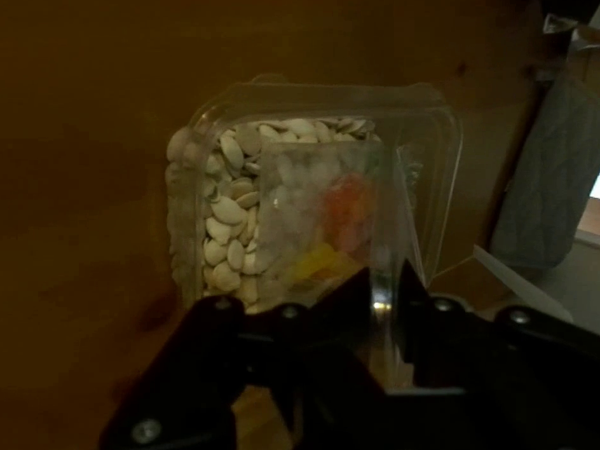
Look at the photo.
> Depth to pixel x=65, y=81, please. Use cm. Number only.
20.5
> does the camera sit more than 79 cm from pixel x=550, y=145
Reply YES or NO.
NO
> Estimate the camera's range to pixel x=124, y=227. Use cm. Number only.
24.1
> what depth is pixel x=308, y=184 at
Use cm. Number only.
24.8
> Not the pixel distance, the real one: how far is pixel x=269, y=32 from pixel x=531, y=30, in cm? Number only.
28.2
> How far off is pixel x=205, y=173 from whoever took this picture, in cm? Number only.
20.8
